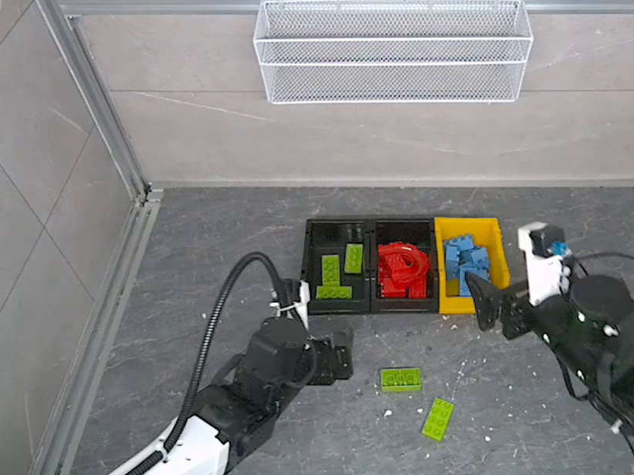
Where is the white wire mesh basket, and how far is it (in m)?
(455, 61), 1.014 m
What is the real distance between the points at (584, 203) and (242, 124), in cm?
73.5
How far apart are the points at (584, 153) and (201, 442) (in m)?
0.967
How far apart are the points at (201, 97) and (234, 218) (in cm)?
25.0
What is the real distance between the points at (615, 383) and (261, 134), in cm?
84.2
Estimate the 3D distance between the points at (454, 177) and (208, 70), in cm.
55.7
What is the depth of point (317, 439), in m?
0.882
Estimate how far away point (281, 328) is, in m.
0.641
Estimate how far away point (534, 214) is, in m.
1.188
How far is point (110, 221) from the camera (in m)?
1.183
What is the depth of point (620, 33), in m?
1.000
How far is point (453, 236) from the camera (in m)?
1.091
